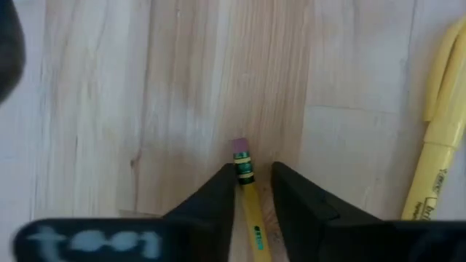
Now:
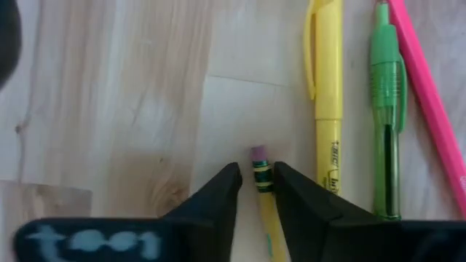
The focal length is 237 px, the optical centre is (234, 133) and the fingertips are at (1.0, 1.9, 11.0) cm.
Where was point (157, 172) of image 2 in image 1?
[261, 201]
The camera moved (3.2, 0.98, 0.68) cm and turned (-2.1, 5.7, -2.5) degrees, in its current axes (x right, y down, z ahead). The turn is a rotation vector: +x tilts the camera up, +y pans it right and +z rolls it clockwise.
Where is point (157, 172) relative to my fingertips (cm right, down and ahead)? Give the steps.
Match in image 1: (261, 201)
Lens distortion: small
With the camera's turn undone = (261, 201) rotated by (2.1, -5.7, 2.5) degrees = (234, 192)
Disparity in x = 234 - 157 = 77 px
Pixels from centre = 234 - 234 = 0 px
Depth = (focal length * move right - pixels from centre * move ahead) / disparity = (237 * 3.2 - 0 * 0.68) / 77 = (758.4 - 0) / 77 = 758.4 / 77 = 9.8 cm
Right of the camera = (x - centre x) * depth / focal length = (157 - 234) * 9.8 / 237 = -3.2 cm
Down from the camera = (y - centre y) * depth / focal length = (172 - 133) * 9.8 / 237 = 1.6 cm
From the fingertips = (right, down, depth) - fingertips = (-3.2, 1.6, 9.8) - (1.0, 1.9, 11.0) = (-4.2, -0.3, -1.2) cm
If I closed now, would that point be between the fingertips? maybe
